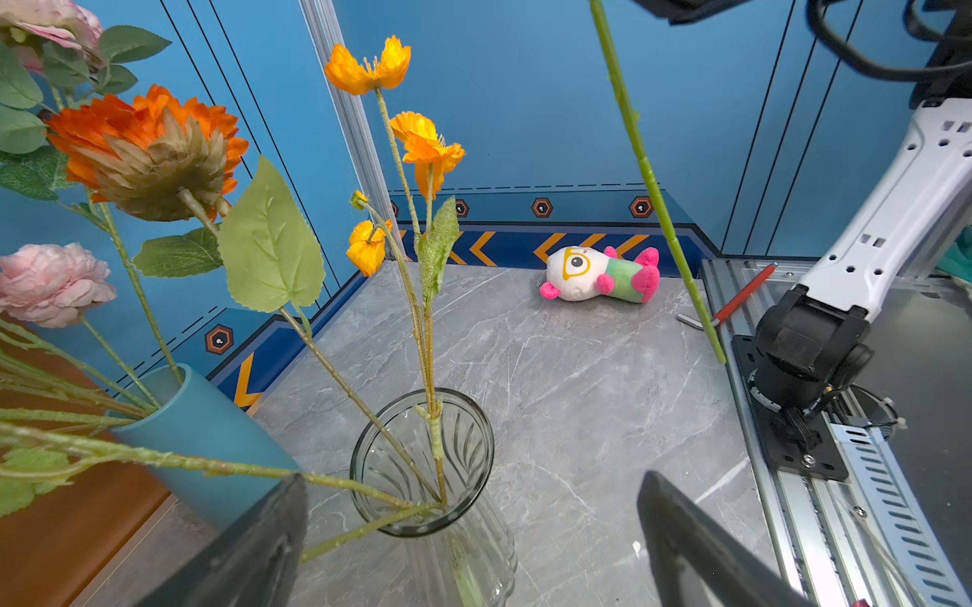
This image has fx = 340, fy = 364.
Operator: Which border of the frame, right or left, lies furthest from the blue cylindrical vase?
Robot: Right
Operator: In the camera image, does the blue cylindrical vase fail to be on the gripper's right?
Robot: Yes
